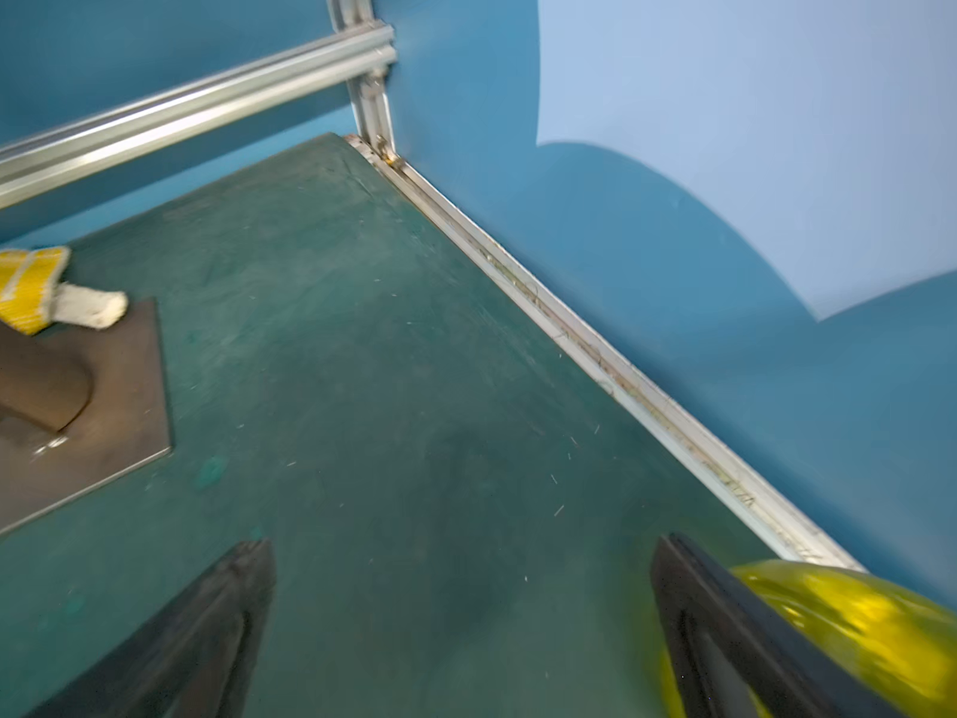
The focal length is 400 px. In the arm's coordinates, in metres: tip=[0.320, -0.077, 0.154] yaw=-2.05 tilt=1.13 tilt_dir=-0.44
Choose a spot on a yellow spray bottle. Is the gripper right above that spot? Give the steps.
Yellow spray bottle: at (869, 621)
Where the gripper would land: (468, 632)
Error right in the image ≈ 0.128 m
Error up in the image ≈ -0.003 m
Image right, in the arm's axes = (cos(yaw), sin(yaw)) = (cos(-2.05), sin(-2.05)) = (-0.461, -0.887)
Image up, in the arm's axes = (-sin(yaw), cos(yaw)) = (0.887, -0.461)
Move = error right * image right + error up * image up = 0.128 * (-0.461, -0.887) + (-0.003) * (0.887, -0.461) = (-0.062, -0.112) m
New position = tip + move = (0.320, -0.077) + (-0.062, -0.112) = (0.258, -0.189) m
Distance to move = sqrt((-0.062)^2 + (-0.112)^2) = 0.128 m
Lined up (within 0.02 m)? 0.128 >= 0.02, so no
